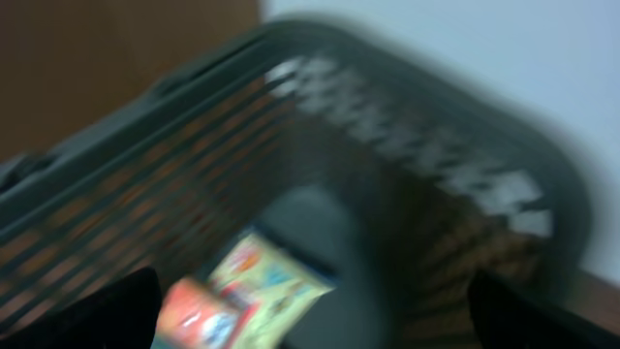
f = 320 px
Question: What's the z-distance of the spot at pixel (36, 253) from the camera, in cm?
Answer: 21.6 cm

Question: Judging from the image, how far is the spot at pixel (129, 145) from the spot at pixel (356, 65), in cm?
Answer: 19.1 cm

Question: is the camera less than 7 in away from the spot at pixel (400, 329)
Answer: nope

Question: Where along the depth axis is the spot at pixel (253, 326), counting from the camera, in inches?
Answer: 13.0 in

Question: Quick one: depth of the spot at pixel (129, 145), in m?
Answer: 0.223 m

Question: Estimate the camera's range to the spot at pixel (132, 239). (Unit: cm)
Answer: 27.6 cm

